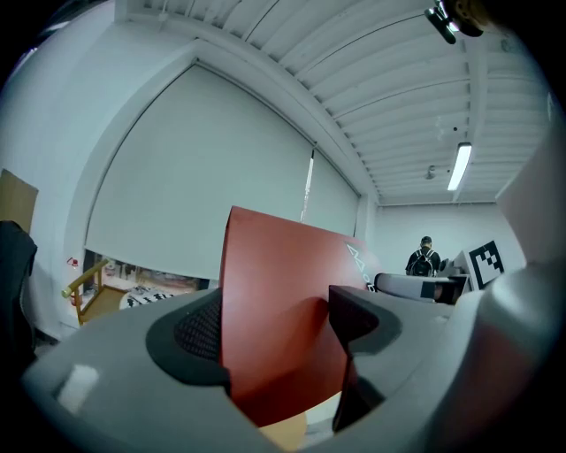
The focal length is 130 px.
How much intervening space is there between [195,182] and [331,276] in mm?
994

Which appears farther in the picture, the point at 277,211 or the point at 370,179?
the point at 370,179

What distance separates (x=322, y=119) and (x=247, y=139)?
3.314ft

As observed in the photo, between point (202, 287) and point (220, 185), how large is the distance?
0.795m

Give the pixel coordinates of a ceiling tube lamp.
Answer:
(459, 167)

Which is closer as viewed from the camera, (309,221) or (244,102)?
(244,102)

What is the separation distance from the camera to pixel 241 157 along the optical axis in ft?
3.359

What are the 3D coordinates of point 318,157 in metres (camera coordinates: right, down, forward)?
(0.566, -0.912, 1.691)

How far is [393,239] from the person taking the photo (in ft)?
8.766

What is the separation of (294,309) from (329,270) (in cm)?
4.9

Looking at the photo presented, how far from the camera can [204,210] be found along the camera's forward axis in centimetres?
86.2

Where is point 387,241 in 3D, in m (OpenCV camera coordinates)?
(2.753, 0.437, 2.769)

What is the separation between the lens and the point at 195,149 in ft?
2.603

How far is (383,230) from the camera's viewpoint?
114.56 inches

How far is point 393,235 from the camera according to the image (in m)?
2.703

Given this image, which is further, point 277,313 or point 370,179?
point 370,179

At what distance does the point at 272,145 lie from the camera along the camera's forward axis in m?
1.216

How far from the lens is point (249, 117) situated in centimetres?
104.6
